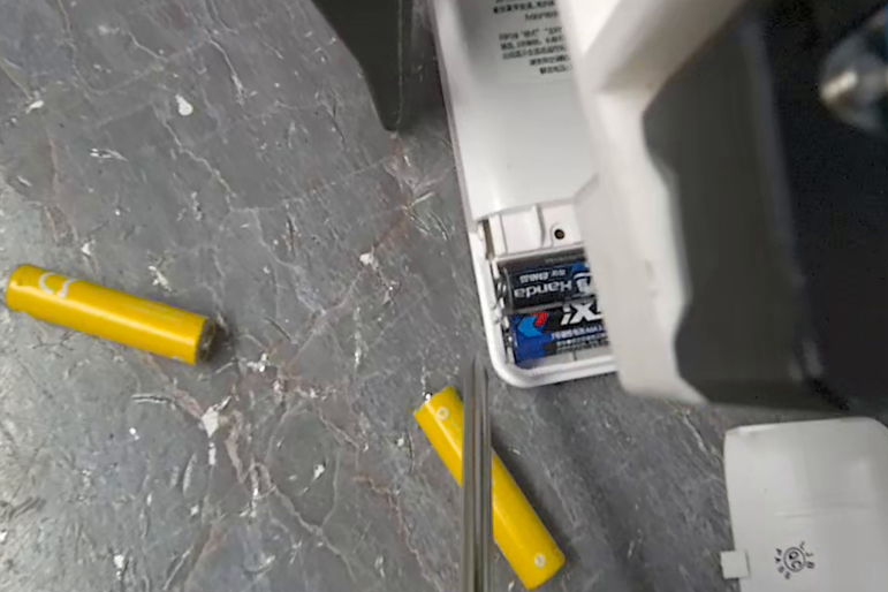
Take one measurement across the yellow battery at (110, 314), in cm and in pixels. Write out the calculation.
Real size ≈ 4.5 cm
Edges: (7, 283), (209, 344)
Size in pixels = √((209 - 7)² + (344 - 283)²) = 211 px
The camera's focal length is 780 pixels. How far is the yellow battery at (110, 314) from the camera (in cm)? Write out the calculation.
Distance = focal length × real size / size in pixels = 780 × 4.5 / 211 = 16.6 cm
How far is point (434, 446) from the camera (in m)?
0.17
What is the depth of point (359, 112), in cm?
19.2
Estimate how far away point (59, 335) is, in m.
0.17
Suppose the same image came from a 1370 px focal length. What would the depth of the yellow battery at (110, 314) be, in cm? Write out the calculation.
Distance = focal length × real size / size in pixels = 1370 × 4.5 / 211 = 29.2 cm
